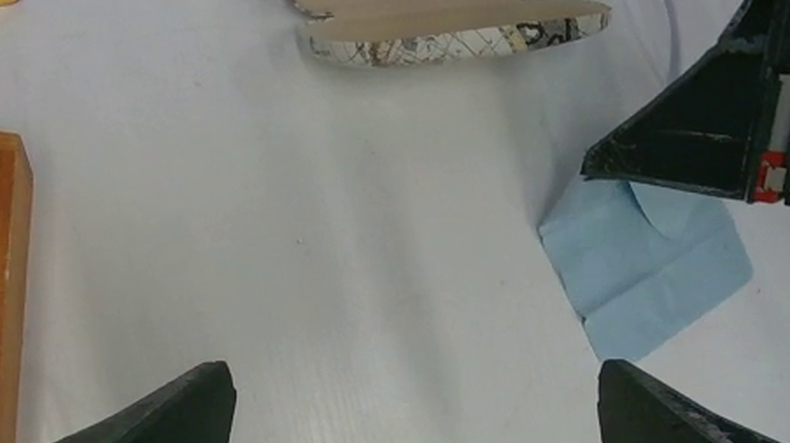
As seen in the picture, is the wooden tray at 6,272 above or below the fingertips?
In the picture, the wooden tray at 6,272 is above the fingertips.

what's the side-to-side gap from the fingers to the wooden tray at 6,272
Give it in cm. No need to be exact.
Something like 13 cm left.

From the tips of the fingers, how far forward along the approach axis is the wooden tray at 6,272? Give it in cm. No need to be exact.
About 6 cm.

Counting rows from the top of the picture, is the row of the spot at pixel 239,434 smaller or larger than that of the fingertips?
The row number is larger for the spot at pixel 239,434.

